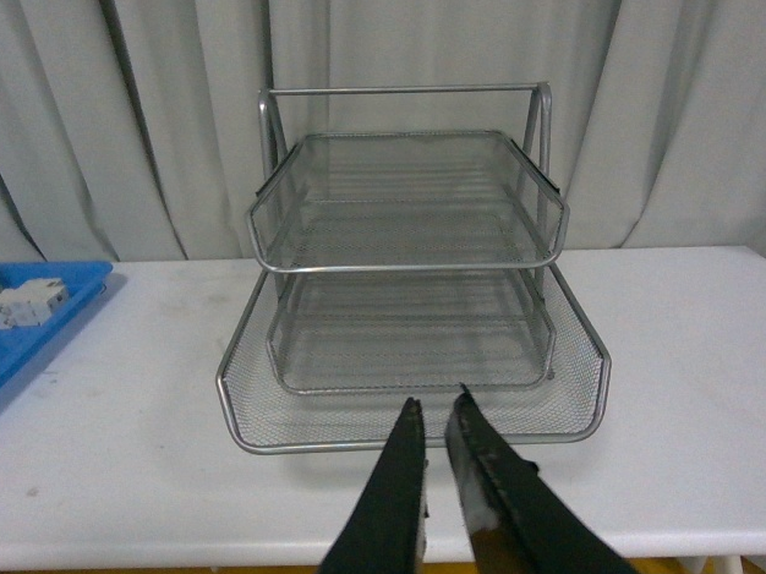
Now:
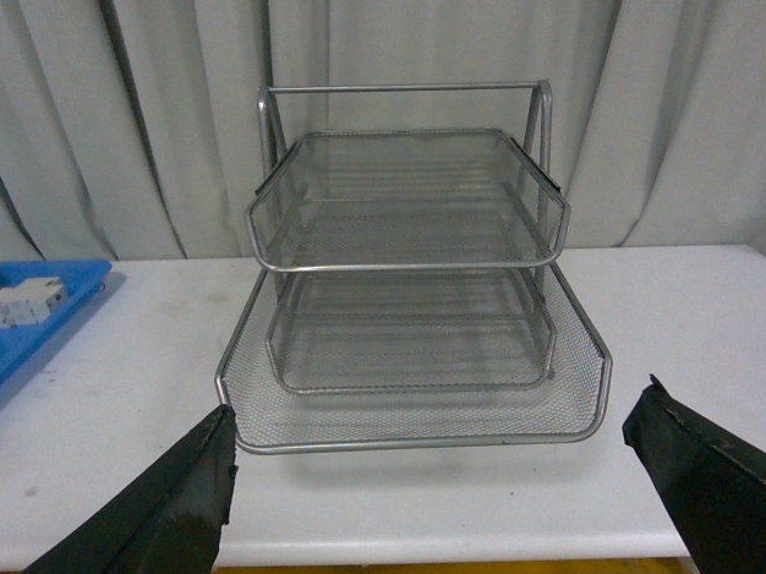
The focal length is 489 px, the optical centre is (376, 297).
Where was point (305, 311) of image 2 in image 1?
[305, 312]
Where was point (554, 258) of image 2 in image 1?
[554, 259]
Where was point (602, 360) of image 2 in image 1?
[601, 360]
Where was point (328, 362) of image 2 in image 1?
[329, 363]
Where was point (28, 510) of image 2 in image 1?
[30, 511]
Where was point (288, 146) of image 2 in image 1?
[288, 147]
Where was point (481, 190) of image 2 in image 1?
[481, 191]
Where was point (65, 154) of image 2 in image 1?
[66, 156]
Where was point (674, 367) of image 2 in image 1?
[673, 368]
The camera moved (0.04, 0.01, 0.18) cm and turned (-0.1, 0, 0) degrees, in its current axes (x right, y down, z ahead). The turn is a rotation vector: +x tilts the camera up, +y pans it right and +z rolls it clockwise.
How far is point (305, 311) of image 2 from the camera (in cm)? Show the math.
In image 1: (305, 312)
Lens distortion: small
With the camera's turn undone = (305, 312) rotated by (0.1, 0, 0) degrees = (305, 311)
Parallax in x = 305 − 305 = 0 px, too small to triangulate
Depth by eye ≈ 59.9 cm
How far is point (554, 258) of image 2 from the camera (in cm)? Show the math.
In image 1: (554, 259)
Lens distortion: small
With the camera's turn undone = (554, 259) rotated by (0.1, 0, 0) degrees = (554, 258)
Parallax in x = 554 − 554 = 0 px, too small to triangulate
Depth by eye ≈ 36.9 cm
